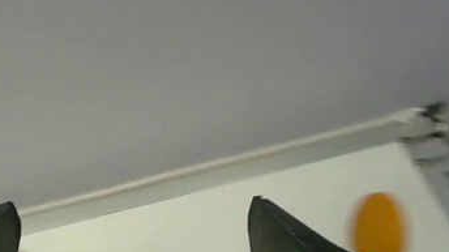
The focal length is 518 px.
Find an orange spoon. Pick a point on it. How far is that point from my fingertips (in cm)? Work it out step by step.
Where the fingertips would meet: pixel (133, 213), depth ≈ 14.9 cm
Orange spoon: pixel (380, 230), depth ≈ 44.3 cm
Ahead = object depth - fingertip depth = 44.3 - 14.9 = 29.4 cm
Right of the fingertips ≈ 20.3 cm
Down from the fingertips ≈ 5.4 cm
Distance = sqrt(ahead^2 + right^2 + down^2) = sqrt(29.4^2 + 20.3^2 + 5.4^2) = 36.1 cm
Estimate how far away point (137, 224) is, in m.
0.503
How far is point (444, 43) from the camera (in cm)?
44.9
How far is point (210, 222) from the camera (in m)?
0.489
